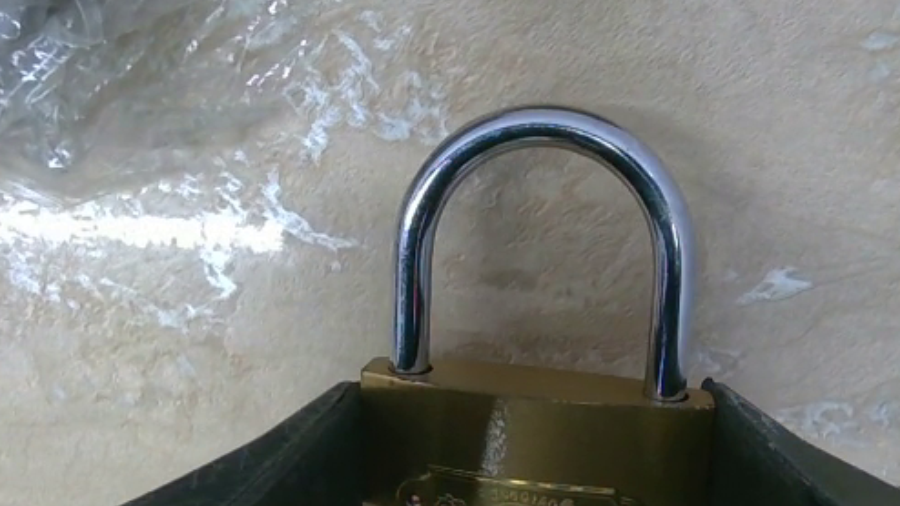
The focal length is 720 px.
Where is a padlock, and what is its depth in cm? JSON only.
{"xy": [536, 494], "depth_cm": 12.5}
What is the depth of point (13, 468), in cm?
17.9
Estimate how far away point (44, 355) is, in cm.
16.6
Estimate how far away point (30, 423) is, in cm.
17.3
